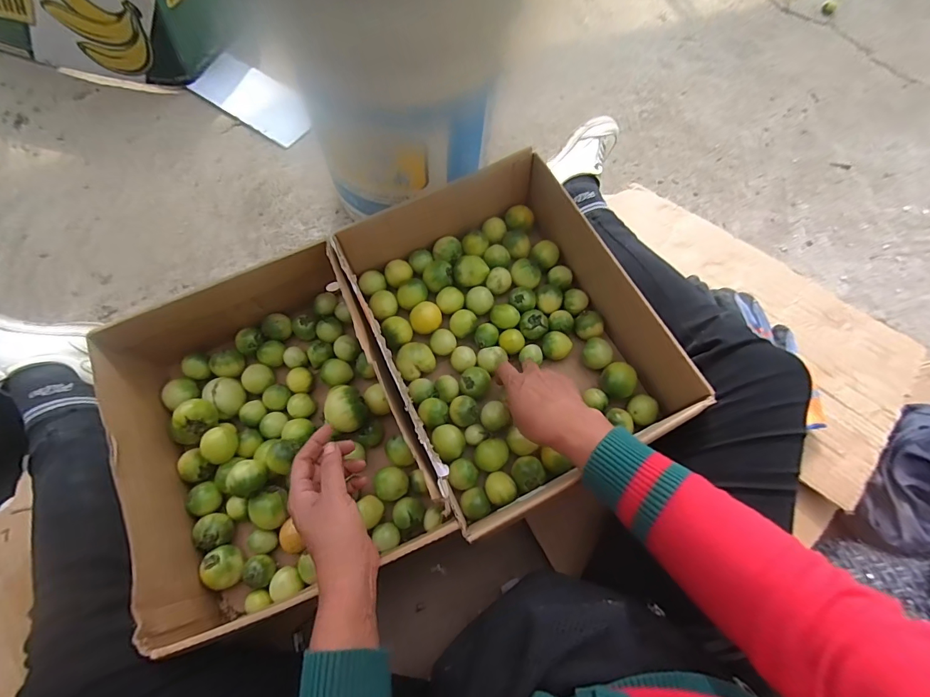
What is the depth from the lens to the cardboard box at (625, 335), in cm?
48.4
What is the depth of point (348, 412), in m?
0.454
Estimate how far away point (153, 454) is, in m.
0.410
